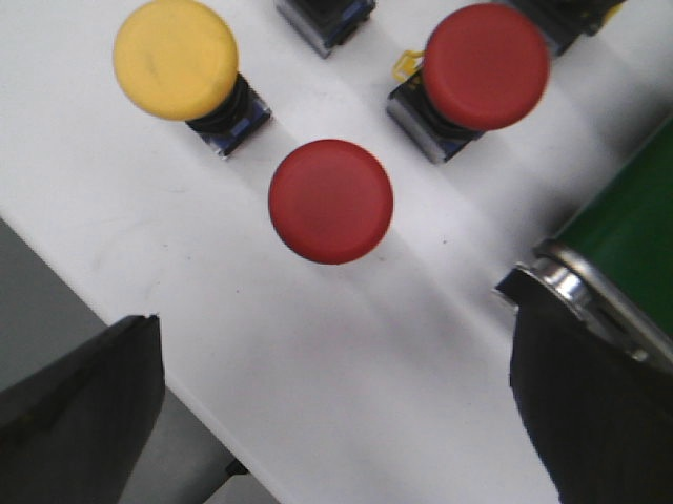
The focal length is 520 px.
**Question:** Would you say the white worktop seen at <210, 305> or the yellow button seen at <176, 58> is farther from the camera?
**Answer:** the white worktop

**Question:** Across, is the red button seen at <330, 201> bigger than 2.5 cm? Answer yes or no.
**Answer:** yes

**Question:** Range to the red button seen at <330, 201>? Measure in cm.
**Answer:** 15.7 cm

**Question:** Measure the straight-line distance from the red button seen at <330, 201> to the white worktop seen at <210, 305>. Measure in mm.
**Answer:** 100 mm

